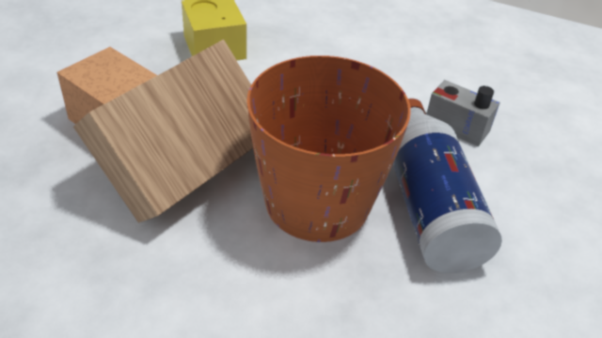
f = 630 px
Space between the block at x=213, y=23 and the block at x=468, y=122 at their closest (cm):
22.6
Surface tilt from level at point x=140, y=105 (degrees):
43
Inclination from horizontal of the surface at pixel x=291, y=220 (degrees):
80
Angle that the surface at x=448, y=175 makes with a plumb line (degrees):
84
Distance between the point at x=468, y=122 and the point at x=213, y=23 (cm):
30.5
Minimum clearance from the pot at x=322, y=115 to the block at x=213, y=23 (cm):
18.6
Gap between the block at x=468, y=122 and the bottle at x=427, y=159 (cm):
2.1
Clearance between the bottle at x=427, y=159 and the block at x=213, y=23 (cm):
20.4
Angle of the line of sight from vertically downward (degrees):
46
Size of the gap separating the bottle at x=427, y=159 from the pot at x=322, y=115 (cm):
1.8
